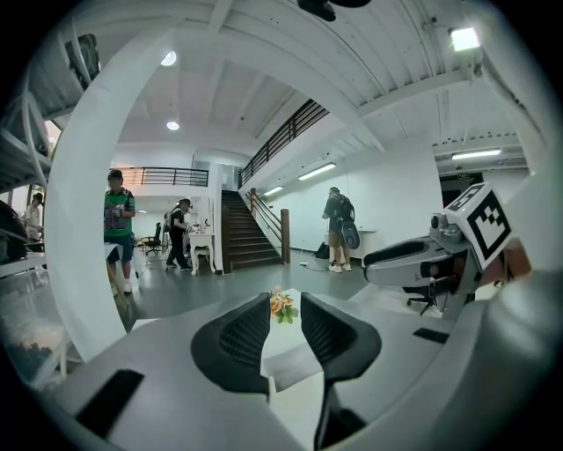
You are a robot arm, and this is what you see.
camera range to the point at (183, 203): 2.41 m
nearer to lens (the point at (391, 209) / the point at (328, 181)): the point at (391, 209)
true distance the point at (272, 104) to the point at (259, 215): 4.43 m
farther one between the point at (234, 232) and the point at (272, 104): the point at (272, 104)
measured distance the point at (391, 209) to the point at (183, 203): 4.26 m
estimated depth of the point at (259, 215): 4.45 m
